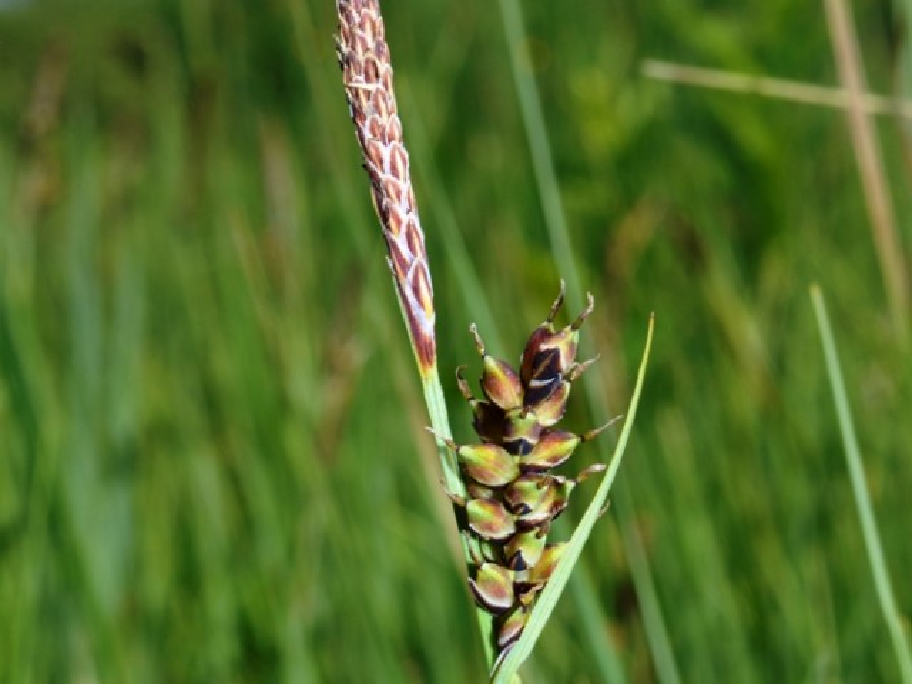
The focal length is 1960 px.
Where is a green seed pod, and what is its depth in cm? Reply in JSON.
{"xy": [498, 378], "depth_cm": 10.7}
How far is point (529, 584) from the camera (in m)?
0.105
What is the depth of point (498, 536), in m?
0.104
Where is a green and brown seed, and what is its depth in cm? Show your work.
Position in the image: (520, 469)
Edge pixels: (498, 657), (560, 292)
Span in pixels = √((560 − 498)² + (657 − 292)²) = 370 px
Real span ≈ 2.0 cm
Depth = focal length × real span / span in pixels = 1960 × 2.0 / 370 = 10.6 cm
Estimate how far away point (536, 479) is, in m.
0.104
